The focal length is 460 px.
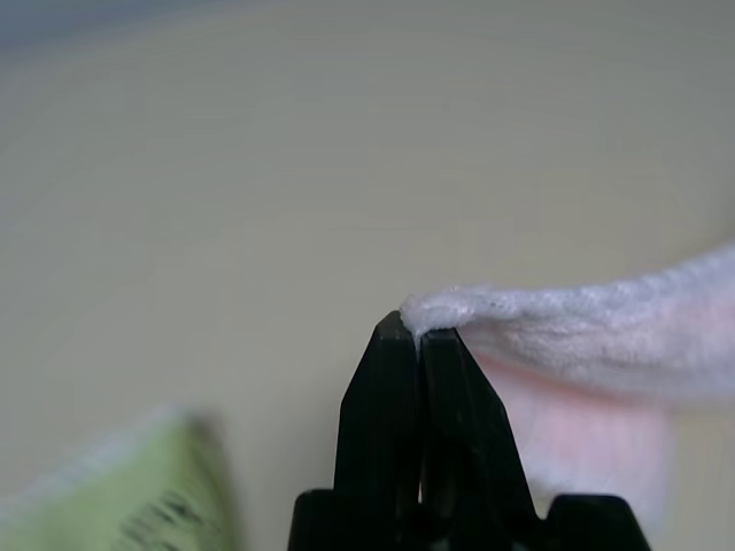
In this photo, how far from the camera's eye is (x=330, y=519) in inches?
2.28

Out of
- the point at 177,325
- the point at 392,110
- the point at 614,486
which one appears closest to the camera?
the point at 614,486

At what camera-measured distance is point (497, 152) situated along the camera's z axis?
434mm

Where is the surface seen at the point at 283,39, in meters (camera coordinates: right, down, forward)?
(-0.122, -0.346, 0.649)

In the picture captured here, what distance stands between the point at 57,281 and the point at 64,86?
0.393 metres

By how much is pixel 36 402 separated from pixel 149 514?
6.44 inches

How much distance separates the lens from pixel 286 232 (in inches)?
15.60

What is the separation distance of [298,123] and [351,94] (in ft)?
0.255

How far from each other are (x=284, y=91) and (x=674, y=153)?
423 millimetres

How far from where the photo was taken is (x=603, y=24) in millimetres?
574

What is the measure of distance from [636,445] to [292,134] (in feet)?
1.369

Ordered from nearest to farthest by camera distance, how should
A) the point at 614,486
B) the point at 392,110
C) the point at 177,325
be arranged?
1. the point at 614,486
2. the point at 177,325
3. the point at 392,110

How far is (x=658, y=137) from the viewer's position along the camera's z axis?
16.67 inches

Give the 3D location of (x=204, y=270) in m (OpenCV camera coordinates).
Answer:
(-0.136, -0.008, 0.379)

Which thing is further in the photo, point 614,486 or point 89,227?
point 89,227

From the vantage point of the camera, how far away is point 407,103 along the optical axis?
505mm

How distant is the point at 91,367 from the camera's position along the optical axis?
1.080 feet

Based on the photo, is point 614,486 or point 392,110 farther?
point 392,110

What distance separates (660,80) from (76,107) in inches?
27.63

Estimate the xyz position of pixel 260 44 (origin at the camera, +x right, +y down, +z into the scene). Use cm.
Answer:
(-15.4, -33.8, 64.6)

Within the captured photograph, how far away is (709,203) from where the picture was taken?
1.198 ft

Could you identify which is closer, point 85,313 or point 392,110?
point 85,313

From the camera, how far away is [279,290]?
0.356 m
